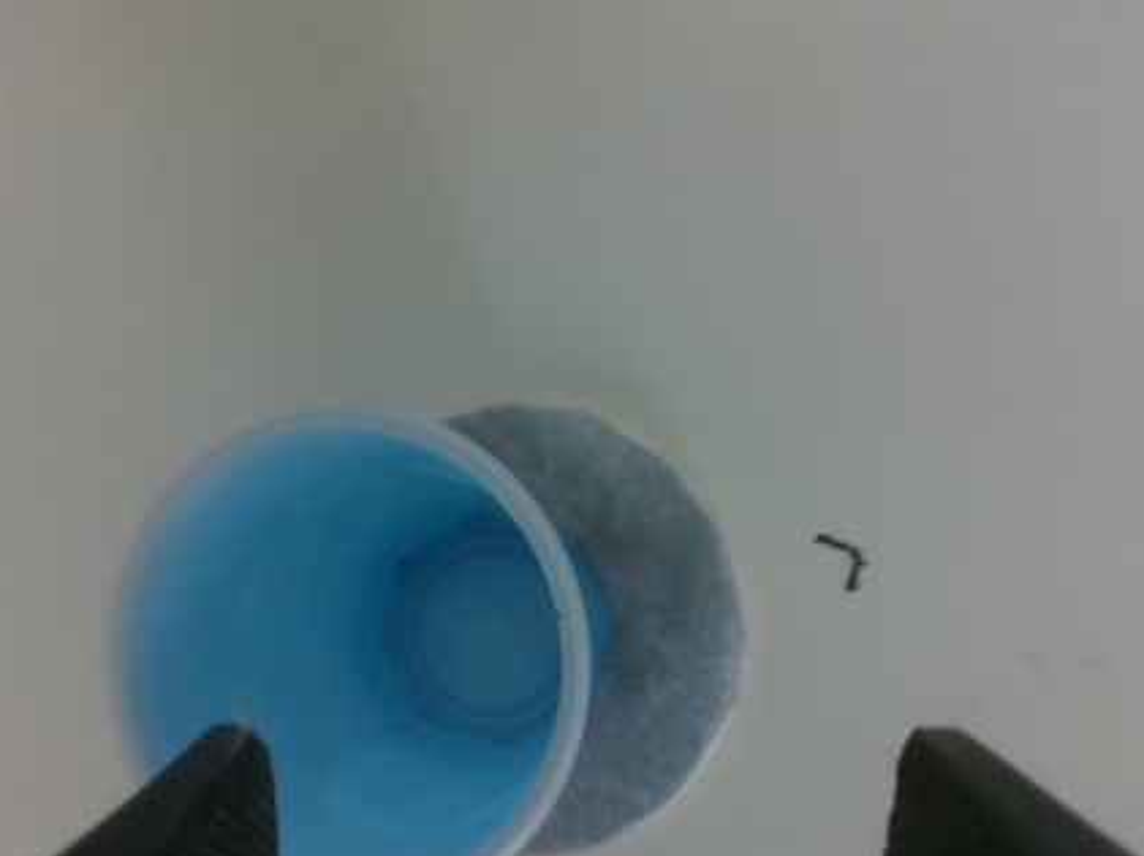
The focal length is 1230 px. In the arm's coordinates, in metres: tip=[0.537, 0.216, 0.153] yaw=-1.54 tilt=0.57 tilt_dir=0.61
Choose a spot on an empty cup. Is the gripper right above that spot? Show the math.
Empty cup: at (357, 653)
Going straight down, the gripper lands at: (772, 722)
Error right in the picture: about -0.080 m
Error up in the picture: about 0.012 m
Picture right, in the arm's axes = (cos(yaw), sin(yaw)) = (cos(-1.54), sin(-1.54)) = (0.031, -1.000)
Picture up, in the arm's axes = (-sin(yaw), cos(yaw)) = (1.000, 0.031)
Move = error right * picture right + error up * picture up = -0.080 * (0.031, -1.000) + 0.012 * (1.000, 0.031) = (0.010, 0.080) m
New position = tip + move = (0.537, 0.216) + (0.010, 0.080) = (0.547, 0.296) m
Distance to move = sqrt(0.010^2 + 0.080^2) = 0.081 m
Lined up (within 0.02 m)? 0.081 >= 0.02, so no
